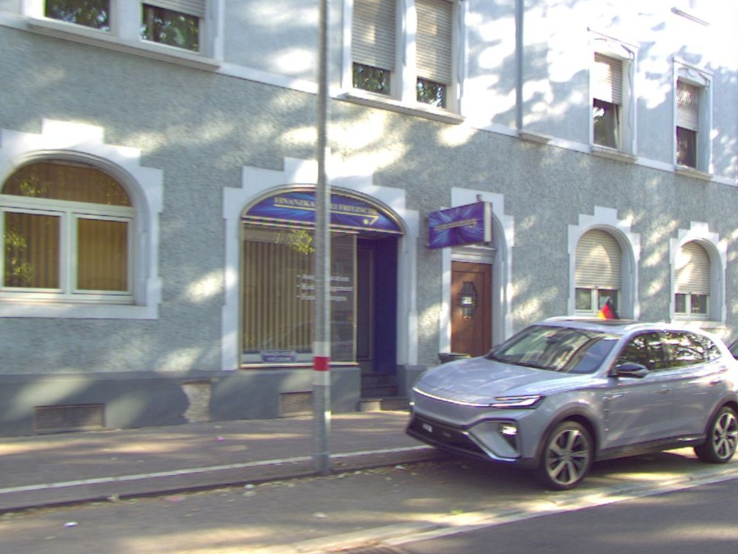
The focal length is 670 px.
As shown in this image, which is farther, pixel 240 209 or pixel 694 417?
pixel 240 209

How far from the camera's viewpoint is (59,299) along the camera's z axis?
8.14m

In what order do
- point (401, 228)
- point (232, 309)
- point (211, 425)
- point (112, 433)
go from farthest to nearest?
point (401, 228), point (232, 309), point (211, 425), point (112, 433)

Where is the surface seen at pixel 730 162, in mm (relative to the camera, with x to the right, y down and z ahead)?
(9002, -2709, 17810)

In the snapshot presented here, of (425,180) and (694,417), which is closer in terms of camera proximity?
(694,417)

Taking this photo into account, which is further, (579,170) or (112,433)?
(579,170)

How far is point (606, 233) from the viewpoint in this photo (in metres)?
15.1

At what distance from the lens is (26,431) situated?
782 centimetres

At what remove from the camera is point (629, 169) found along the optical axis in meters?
15.3

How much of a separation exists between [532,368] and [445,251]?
206 inches

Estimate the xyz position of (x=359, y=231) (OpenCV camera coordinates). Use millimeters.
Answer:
(-189, -748, 11818)

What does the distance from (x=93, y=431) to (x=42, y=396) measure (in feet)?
2.52

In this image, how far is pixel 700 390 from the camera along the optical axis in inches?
314

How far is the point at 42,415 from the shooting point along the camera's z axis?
26.4 feet

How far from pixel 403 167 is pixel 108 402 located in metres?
6.07

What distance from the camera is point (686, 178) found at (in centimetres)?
1649

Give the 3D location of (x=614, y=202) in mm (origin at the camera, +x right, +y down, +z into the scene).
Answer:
(5169, -1502, 14861)

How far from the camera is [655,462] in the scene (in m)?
7.74

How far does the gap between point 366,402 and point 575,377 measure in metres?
4.49

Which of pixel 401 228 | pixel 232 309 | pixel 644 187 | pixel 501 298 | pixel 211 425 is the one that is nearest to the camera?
pixel 211 425

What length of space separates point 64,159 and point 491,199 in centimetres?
751

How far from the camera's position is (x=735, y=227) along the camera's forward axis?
1777cm

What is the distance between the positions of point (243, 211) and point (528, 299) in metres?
6.18
